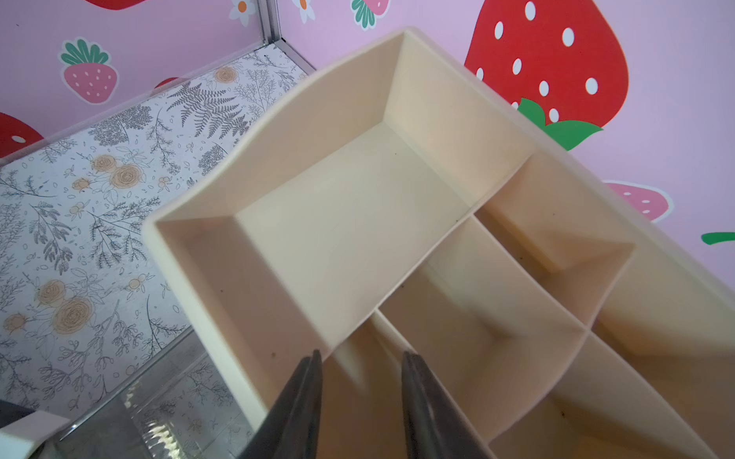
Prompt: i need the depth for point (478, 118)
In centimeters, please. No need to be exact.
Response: 14

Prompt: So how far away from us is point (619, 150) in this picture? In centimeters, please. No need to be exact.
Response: 28

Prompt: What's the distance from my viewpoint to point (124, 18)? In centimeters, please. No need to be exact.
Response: 39

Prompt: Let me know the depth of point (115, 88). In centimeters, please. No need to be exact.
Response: 44

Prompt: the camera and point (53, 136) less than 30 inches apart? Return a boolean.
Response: true

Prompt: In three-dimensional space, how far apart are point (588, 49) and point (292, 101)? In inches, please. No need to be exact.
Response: 12

